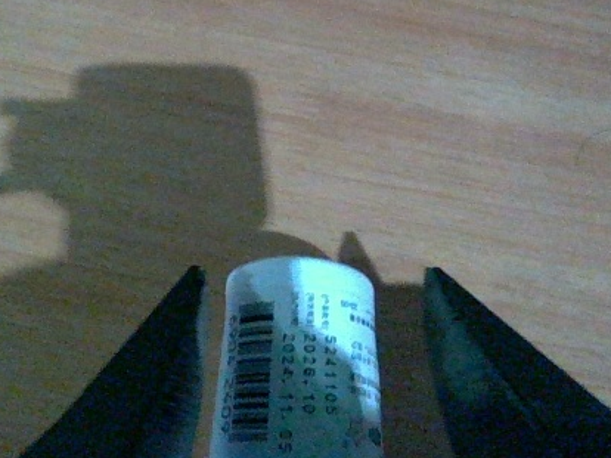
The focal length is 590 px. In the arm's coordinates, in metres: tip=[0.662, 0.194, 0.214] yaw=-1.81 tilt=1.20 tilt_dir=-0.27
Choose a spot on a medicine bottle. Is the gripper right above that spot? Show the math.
Medicine bottle: at (295, 389)
Spot straight below the gripper: (309, 289)
Gap right in the image ≈ -0.002 m
Gap up in the image ≈ -0.017 m
Image right, in the arm's axes = (cos(yaw), sin(yaw)) = (cos(-1.81), sin(-1.81)) = (-0.237, -0.972)
Image up, in the arm's axes = (-sin(yaw), cos(yaw)) = (0.972, -0.237)
Move = gap right × image right + gap up × image up = -0.002 × (-0.237, -0.972) + (-0.017) × (0.972, -0.237) = (-0.016, 0.006) m
Target = tip + move = (0.662, 0.194) + (-0.016, 0.006) = (0.646, 0.200) m
Length of the move = √((-0.016)² + 0.006²) = 0.017 m
Lined up (within 0.02 m)? 0.017 < 0.02, so yes
